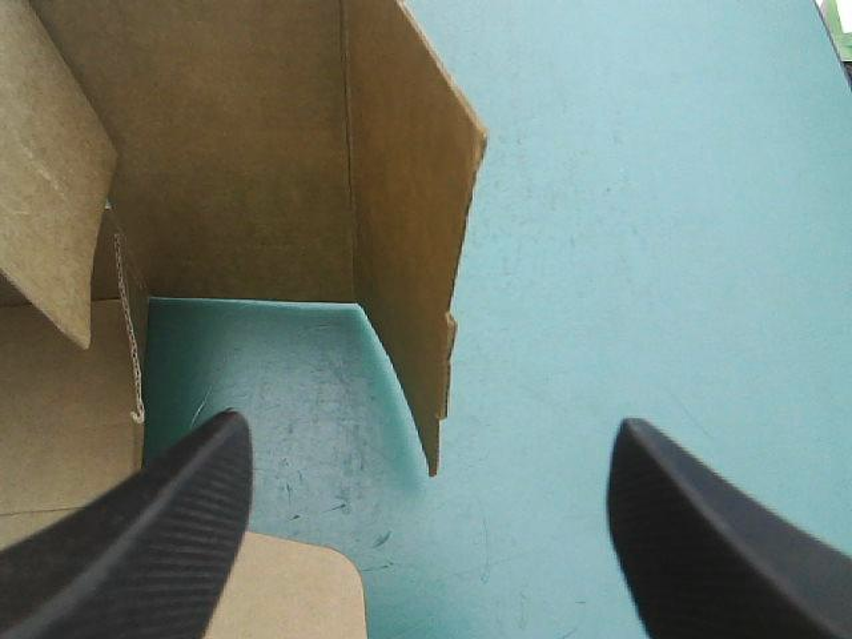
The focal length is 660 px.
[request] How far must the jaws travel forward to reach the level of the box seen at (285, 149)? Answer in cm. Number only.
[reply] 14.6
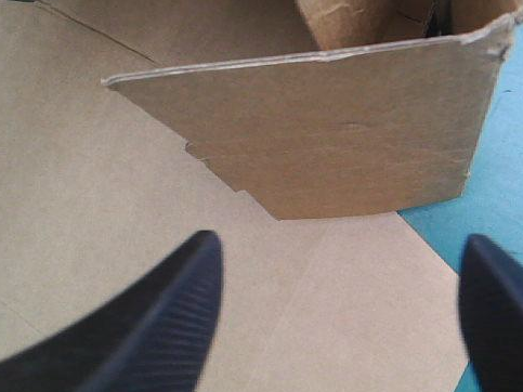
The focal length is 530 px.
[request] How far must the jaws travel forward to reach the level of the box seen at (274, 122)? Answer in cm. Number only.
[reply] 5.6
